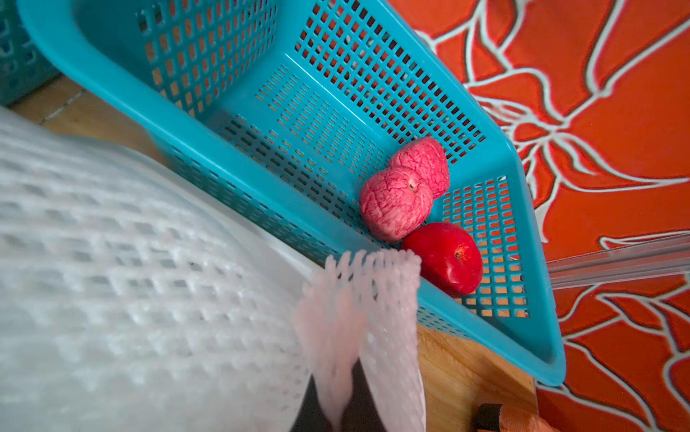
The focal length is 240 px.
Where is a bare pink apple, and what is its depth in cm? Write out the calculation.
Position in the image: (396, 201)
Endpoints: (365, 223), (424, 179)
Size in the image = √((424 - 365)² + (223 - 179)²) = 74 px
Real size ≈ 7.0 cm
Depth = focal length · real size / size in the image = 240 · 7.0 / 74 = 22.7 cm
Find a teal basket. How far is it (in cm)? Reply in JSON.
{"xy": [276, 96], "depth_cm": 26.2}
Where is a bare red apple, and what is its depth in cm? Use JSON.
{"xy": [444, 245], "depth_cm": 22.5}
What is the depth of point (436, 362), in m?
0.253
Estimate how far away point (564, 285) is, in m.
0.428
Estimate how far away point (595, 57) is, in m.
0.242
